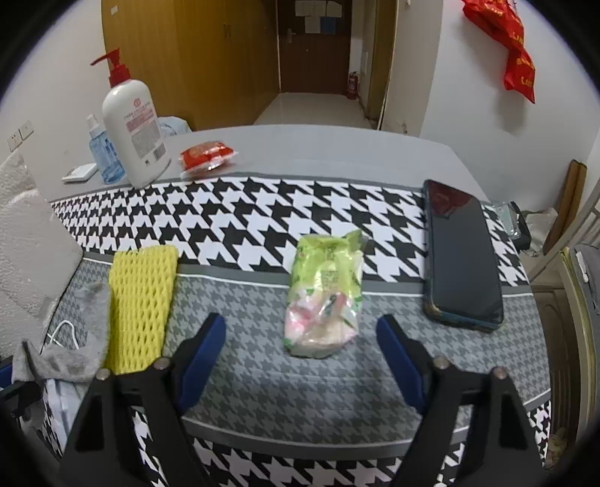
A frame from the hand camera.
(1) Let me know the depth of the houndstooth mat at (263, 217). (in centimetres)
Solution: 20.2 cm
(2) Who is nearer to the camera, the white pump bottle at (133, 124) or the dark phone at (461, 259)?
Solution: The dark phone
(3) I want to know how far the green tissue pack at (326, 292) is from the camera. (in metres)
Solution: 0.125 m
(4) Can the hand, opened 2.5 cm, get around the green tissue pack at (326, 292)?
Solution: No
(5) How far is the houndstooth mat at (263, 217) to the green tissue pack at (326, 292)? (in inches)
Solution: 4.2 in
